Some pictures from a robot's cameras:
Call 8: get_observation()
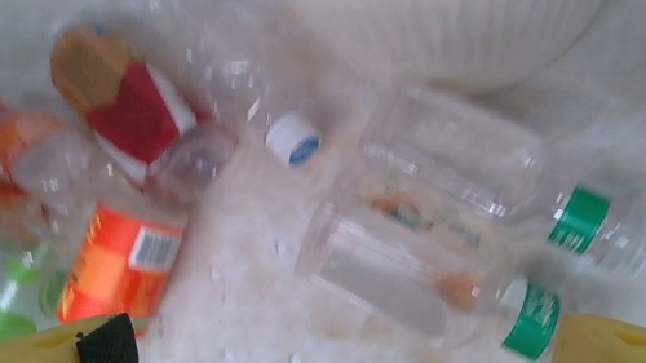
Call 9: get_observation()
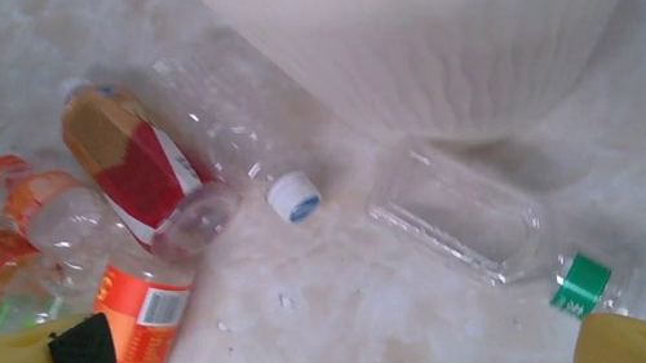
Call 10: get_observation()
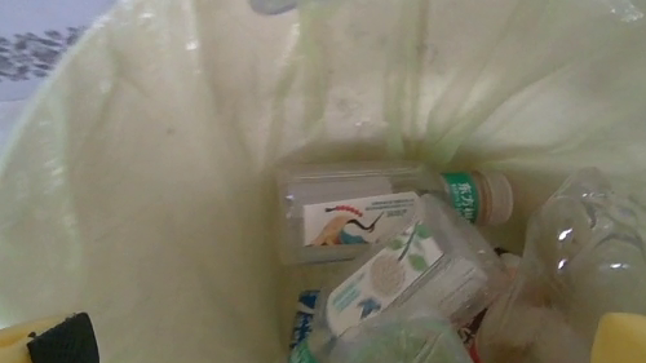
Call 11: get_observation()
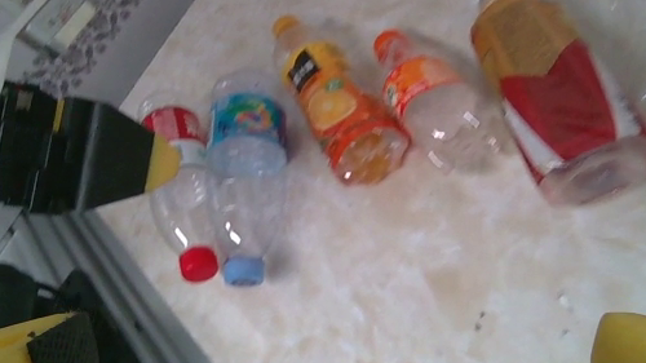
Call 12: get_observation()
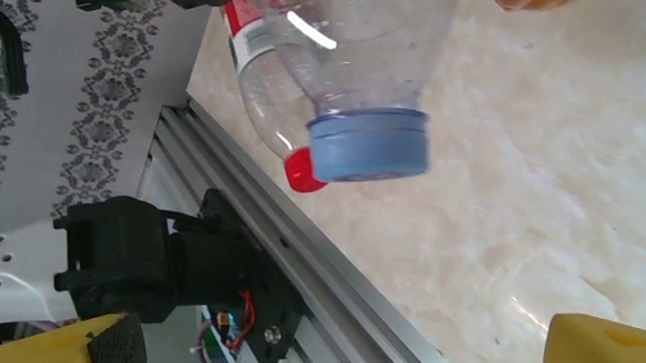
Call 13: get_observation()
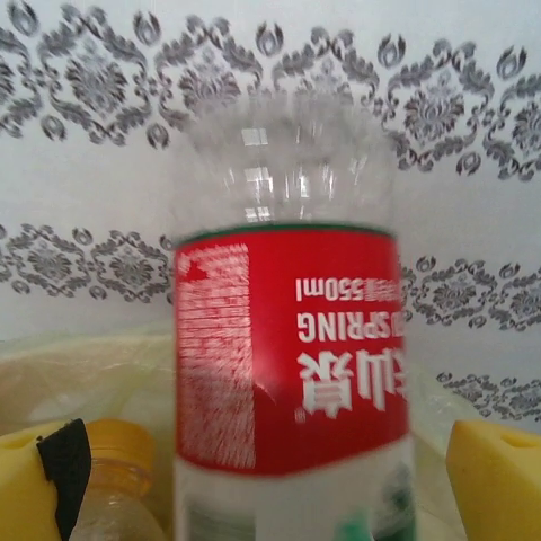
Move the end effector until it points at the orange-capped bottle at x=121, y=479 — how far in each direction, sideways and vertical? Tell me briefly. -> 0.050 metres left and 0.055 metres down in the gripper's frame.
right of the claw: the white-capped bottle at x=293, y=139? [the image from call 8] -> no
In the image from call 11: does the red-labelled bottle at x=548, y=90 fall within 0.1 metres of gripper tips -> no
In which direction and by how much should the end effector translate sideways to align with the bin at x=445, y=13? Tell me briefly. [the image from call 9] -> Roughly 0.035 metres right.
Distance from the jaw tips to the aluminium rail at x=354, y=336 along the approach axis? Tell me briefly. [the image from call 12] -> 0.188 metres from the fingertips.
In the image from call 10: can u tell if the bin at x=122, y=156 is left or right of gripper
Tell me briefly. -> From what I can see, left.
